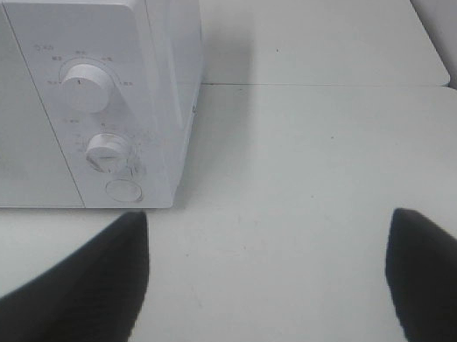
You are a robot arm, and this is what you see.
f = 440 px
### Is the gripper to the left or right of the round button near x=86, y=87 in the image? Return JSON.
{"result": "right"}

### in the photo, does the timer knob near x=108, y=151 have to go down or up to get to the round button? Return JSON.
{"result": "up"}

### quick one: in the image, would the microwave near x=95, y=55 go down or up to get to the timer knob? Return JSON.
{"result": "down"}

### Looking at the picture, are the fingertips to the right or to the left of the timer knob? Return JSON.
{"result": "right"}

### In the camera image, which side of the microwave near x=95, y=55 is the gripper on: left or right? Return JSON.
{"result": "right"}

